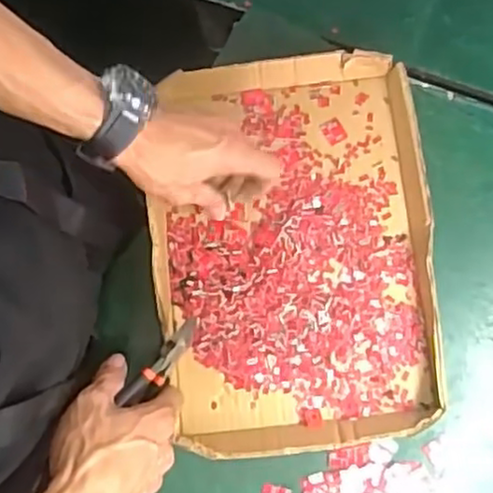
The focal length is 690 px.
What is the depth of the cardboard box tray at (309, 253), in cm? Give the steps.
Edge pixels: (296, 55), (296, 453)
True size ≈ 34.7 cm
Apparent size = 453 − 55 = 398 px
Distance from the camera = focal length × true size / apparent size = 690 × 34.7 / 398 = 60.2 cm
